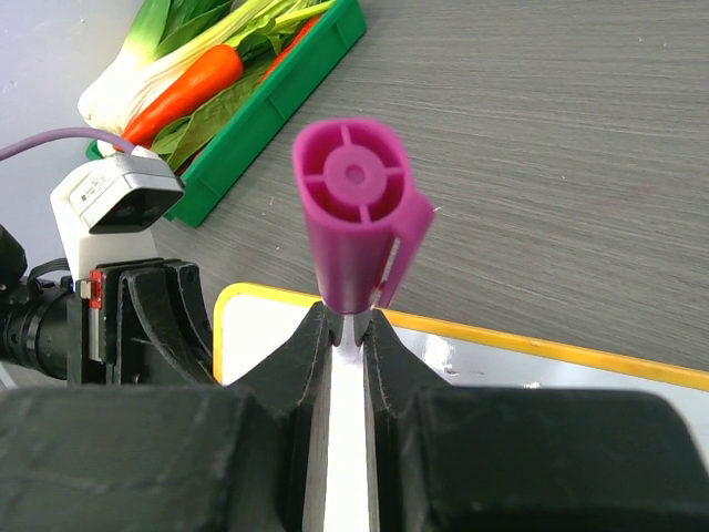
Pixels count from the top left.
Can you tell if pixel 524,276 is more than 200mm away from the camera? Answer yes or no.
Yes.
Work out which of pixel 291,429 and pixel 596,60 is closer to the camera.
pixel 291,429
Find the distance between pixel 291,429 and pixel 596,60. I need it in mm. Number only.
460
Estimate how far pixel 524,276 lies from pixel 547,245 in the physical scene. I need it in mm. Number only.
31
